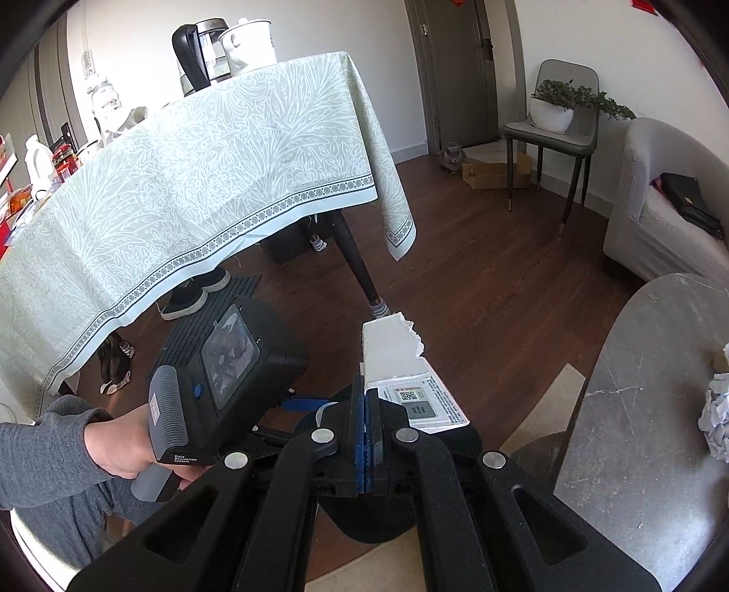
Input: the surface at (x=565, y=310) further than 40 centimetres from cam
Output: yes
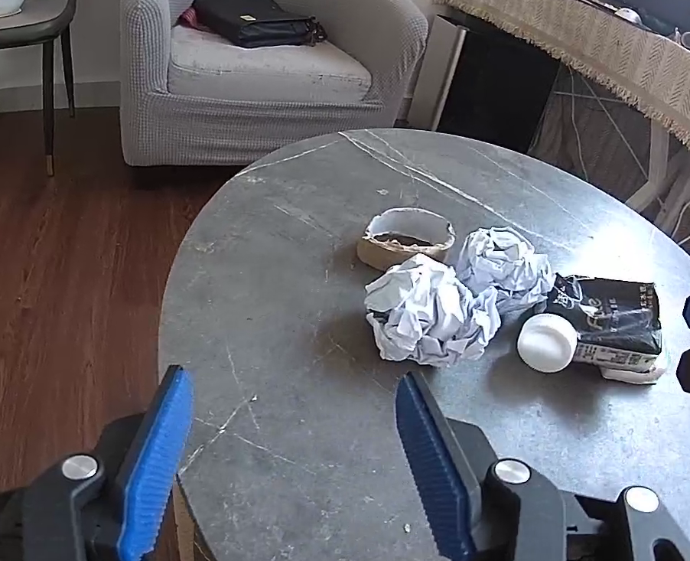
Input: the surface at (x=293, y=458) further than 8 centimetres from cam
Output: yes
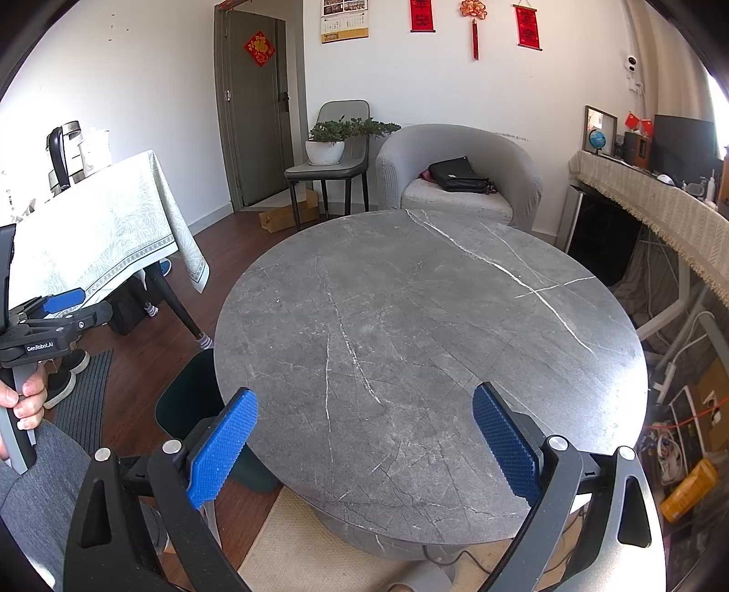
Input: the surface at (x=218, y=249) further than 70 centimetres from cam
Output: yes
